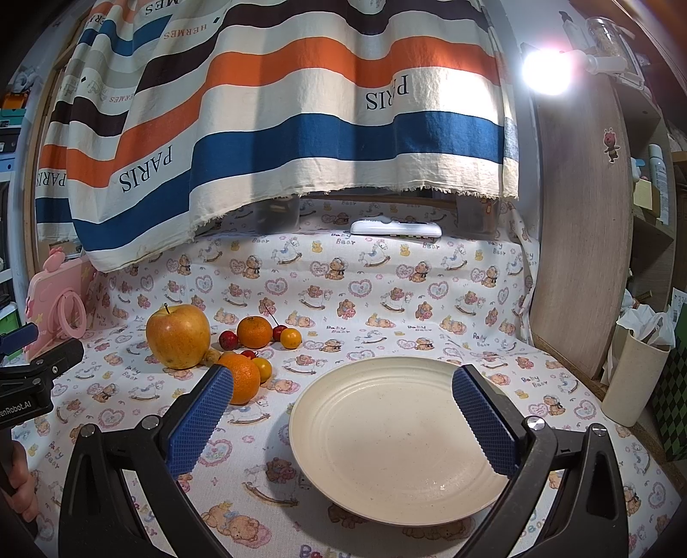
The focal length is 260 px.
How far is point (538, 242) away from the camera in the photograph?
38.2 cm

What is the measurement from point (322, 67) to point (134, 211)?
0.385 m

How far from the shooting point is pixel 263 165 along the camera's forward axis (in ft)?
1.100

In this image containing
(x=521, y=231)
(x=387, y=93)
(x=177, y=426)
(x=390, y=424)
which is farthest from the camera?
(x=521, y=231)

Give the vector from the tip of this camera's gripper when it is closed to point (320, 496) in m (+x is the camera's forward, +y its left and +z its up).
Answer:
(0.013, 0.017, -0.108)

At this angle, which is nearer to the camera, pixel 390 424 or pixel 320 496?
pixel 320 496

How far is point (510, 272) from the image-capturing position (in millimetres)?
406

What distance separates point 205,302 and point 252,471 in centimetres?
33.6

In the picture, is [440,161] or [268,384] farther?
[440,161]

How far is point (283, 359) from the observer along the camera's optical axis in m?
0.322

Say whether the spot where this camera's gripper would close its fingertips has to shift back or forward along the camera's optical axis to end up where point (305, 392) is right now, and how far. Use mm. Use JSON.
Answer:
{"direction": "forward", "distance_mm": 90}

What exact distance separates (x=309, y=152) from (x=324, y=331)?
0.263 metres

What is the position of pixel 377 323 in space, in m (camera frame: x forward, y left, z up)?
(0.432, -0.057, -0.057)

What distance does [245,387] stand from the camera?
22.1 cm

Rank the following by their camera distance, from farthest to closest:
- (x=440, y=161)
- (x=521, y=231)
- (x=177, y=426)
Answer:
(x=521, y=231)
(x=440, y=161)
(x=177, y=426)

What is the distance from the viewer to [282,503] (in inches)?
5.23

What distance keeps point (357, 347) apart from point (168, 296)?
0.358m

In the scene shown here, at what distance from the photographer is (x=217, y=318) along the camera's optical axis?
0.427 m

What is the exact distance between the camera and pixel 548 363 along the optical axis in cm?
29.7

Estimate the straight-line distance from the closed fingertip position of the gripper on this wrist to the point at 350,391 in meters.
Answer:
0.137

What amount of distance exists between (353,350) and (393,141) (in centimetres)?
33.2

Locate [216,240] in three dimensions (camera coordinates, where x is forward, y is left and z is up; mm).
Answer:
(398, 212, 81)

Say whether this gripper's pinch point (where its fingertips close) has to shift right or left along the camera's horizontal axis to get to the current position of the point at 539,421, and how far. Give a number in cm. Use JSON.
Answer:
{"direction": "right", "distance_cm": 6.1}

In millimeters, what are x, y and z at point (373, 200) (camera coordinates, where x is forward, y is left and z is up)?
(517, -62, 182)

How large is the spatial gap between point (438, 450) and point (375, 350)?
0.594 feet

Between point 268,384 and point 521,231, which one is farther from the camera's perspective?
point 521,231

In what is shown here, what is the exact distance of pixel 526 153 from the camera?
36.1 cm
